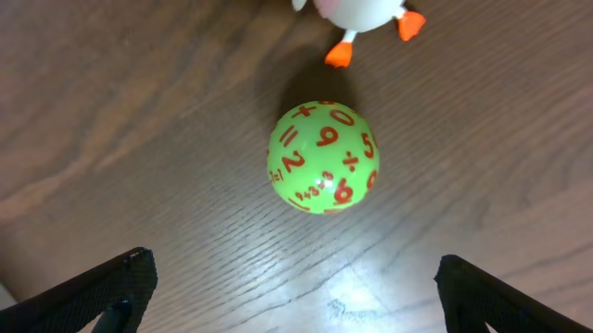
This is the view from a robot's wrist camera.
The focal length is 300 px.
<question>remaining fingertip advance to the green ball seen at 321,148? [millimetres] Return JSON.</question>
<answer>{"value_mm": 65}</answer>
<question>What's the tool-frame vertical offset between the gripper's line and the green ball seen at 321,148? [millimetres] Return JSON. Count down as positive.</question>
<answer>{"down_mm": -18}</answer>
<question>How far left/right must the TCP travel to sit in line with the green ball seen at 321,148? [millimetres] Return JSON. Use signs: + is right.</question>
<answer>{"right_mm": 13}</answer>
